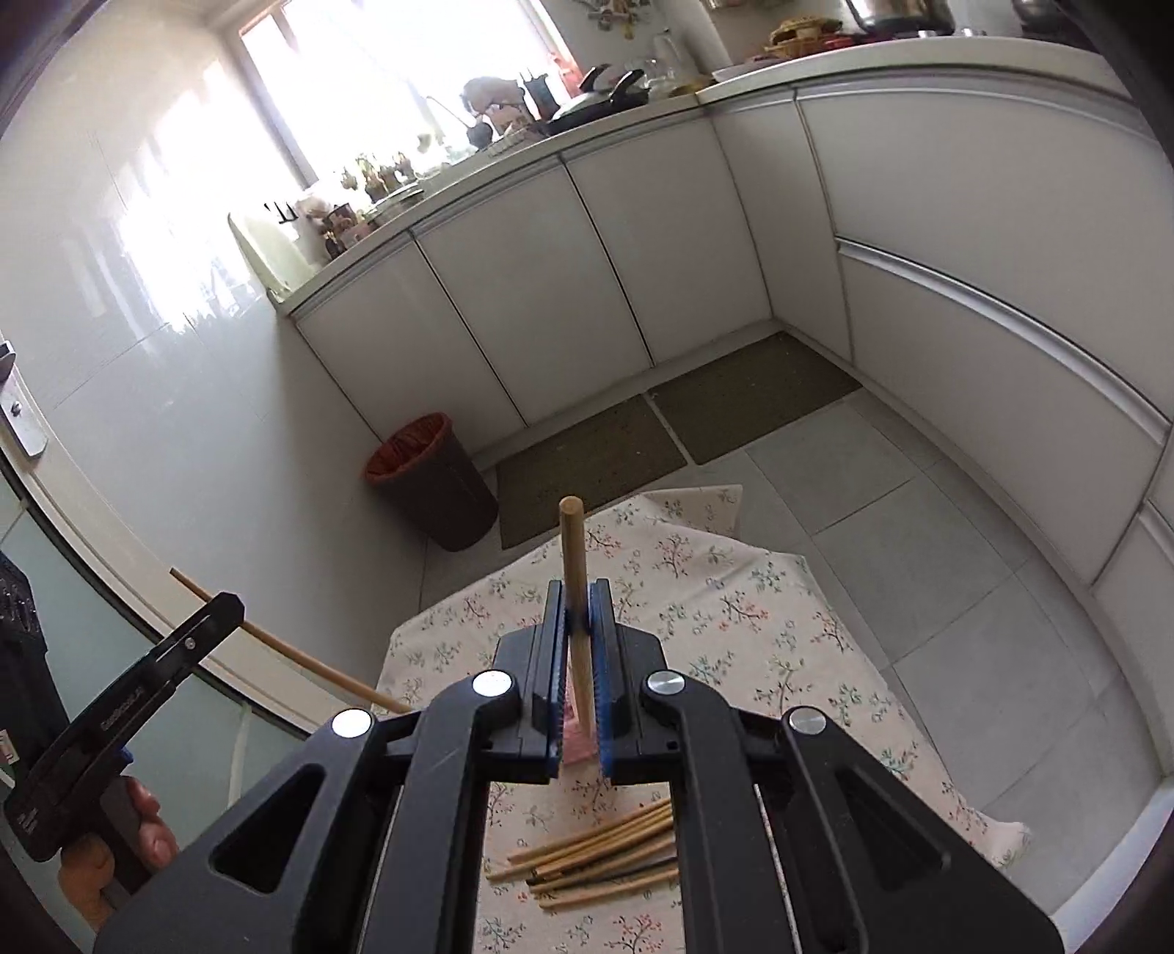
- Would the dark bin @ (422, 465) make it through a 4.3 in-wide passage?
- no
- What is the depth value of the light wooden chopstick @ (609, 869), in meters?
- 0.306 m
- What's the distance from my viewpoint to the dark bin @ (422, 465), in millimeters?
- 994 mm
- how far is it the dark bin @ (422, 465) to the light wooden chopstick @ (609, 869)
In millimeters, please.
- 885 mm
